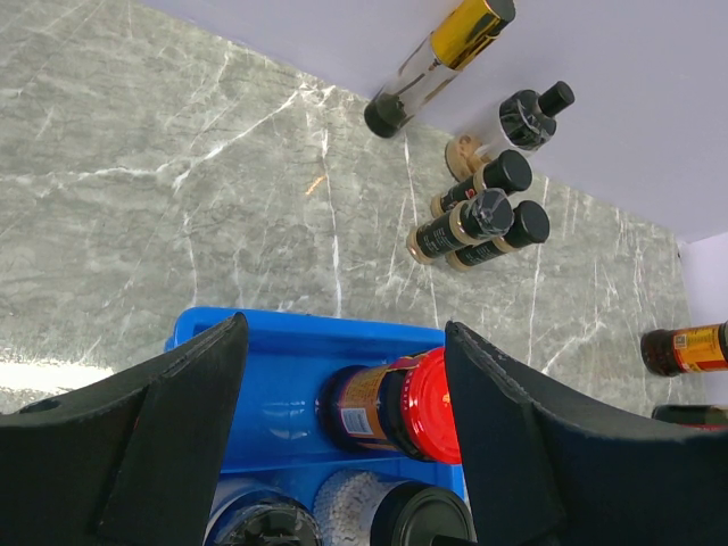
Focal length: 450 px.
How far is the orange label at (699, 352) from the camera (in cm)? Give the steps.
True size ≈ 5.6 cm
Opposite edges: (696, 327), (702, 371)
Apparent size = √((702 - 696)² + (371 - 327)²) = 44 px
Distance from the camera = focal length × true size / apparent size = 450 × 5.6 / 44 = 57.3 cm
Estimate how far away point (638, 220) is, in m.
0.709
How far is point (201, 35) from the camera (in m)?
0.396
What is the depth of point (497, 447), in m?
0.091
